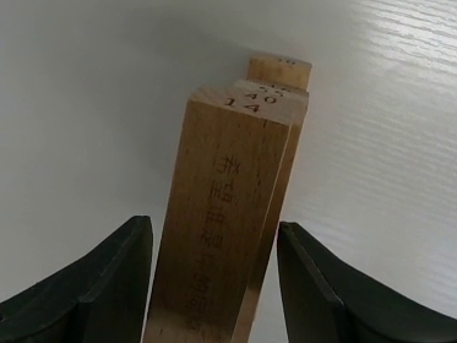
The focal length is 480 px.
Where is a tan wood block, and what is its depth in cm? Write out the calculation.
Position in the image: (266, 67)
Opposite edges: (249, 64), (308, 76)
Apparent size = √((308 − 249)² + (76 − 64)²) = 60 px
True size ≈ 2.5 cm
Distance = focal length × true size / apparent size = 480 × 2.5 / 60 = 20.0 cm
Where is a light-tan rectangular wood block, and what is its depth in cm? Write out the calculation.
Position in the image: (233, 134)
Opposite edges: (167, 208), (260, 236)
Apparent size = √((260 − 167)² + (236 − 208)²) = 97 px
True size ≈ 2.4 cm
Distance = focal length × true size / apparent size = 480 × 2.4 / 97 = 11.9 cm
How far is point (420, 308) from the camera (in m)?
0.080
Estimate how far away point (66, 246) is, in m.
0.254
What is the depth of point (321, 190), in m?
0.216
